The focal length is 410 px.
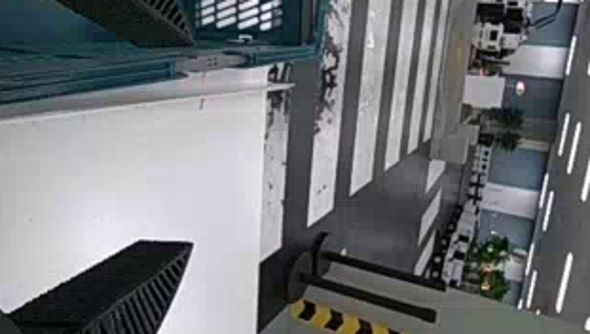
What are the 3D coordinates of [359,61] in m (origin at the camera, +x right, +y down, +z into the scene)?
(0.479, -0.777, 2.966)

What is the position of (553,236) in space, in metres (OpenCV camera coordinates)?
(6.200, 1.681, 9.372)

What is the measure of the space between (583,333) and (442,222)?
7483 mm

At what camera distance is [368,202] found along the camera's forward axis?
384.3 centimetres

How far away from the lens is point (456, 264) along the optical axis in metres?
9.16

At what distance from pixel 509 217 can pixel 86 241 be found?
574.59 inches

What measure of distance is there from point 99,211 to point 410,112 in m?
4.56

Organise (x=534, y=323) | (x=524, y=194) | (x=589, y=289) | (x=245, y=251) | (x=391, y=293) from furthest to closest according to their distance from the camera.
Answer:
(x=524, y=194), (x=589, y=289), (x=391, y=293), (x=534, y=323), (x=245, y=251)

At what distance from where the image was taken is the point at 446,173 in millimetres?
8679

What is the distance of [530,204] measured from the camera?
12.62m

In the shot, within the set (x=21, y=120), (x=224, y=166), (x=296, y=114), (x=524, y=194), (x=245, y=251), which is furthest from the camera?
(x=524, y=194)

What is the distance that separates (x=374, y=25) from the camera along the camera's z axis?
3.09 metres

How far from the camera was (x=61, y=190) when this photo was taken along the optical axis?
14.68 inches

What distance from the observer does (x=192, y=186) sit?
0.52m

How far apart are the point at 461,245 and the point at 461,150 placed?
3997mm

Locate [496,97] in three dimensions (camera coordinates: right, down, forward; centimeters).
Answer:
(411.8, -141.4, 798.0)

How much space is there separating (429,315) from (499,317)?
73.5 centimetres

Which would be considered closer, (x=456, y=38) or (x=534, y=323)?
(x=534, y=323)

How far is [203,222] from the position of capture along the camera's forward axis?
549 mm

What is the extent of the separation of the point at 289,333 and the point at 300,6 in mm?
2654

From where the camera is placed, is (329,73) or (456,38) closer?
(329,73)

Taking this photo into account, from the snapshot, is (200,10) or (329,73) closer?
(200,10)

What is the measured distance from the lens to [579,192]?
7666 mm
